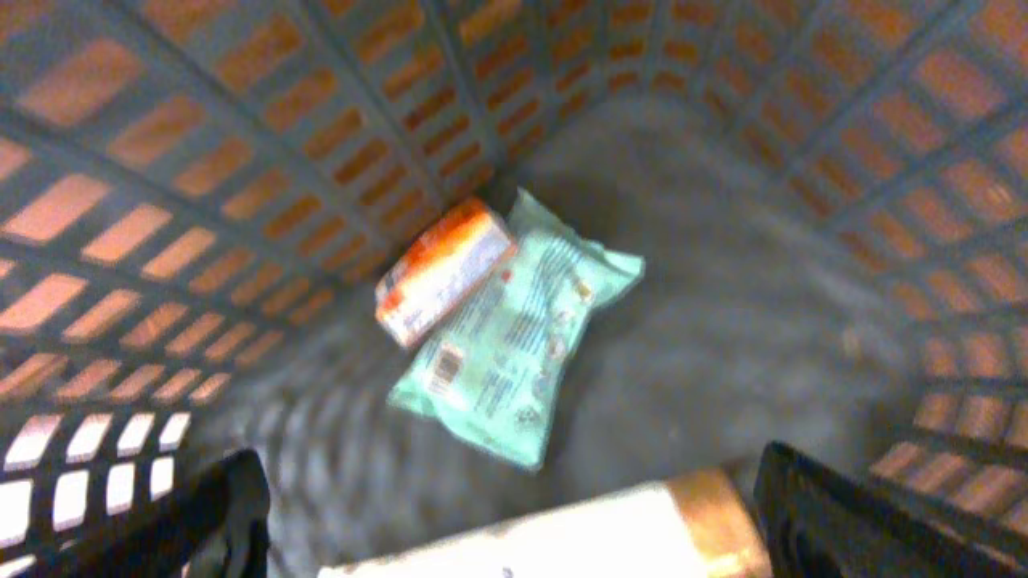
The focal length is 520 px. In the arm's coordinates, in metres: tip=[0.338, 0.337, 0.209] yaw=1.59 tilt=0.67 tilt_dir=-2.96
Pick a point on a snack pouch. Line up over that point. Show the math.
Snack pouch: at (479, 382)
Where the gripper would land: (554, 424)
Error right in the image ~ -0.036 m
Error up in the image ~ 0.021 m
Image right, in the arm's axes = (cos(yaw), sin(yaw)) = (cos(1.59), sin(1.59)) = (-0.019, 1.000)
Image up, in the arm's axes = (-sin(yaw), cos(yaw)) = (-1.000, -0.019)
Move = error right * image right + error up * image up = -0.036 * (-0.019, 1.000) + 0.021 * (-1.000, -0.019) = (-0.020, -0.036) m
Goal = tip + move = (0.338, 0.337) + (-0.020, -0.036) = (0.318, 0.301) m
Length of the move = sqrt((-0.020)**2 + (-0.036)**2) = 0.041 m
Lined up already (within 0.02 m)? 0.041 >= 0.02, so no
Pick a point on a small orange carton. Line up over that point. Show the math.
Small orange carton: at (466, 246)
Where the gripper would land: (554, 424)
Error right in the image ~ -0.039 m
Error up in the image ~ 0.084 m
Image right, in the arm's axes = (cos(yaw), sin(yaw)) = (cos(1.59), sin(1.59)) = (-0.019, 1.000)
Image up, in the arm's axes = (-sin(yaw), cos(yaw)) = (-1.000, -0.019)
Move = error right * image right + error up * image up = -0.039 * (-0.019, 1.000) + 0.084 * (-1.000, -0.019) = (-0.083, -0.041) m
Goal = tip + move = (0.338, 0.337) + (-0.083, -0.041) = (0.255, 0.296) m
Length of the move = sqrt((-0.083)**2 + (-0.041)**2) = 0.093 m
Lined up already (within 0.02 m)? 0.093 >= 0.02, so no
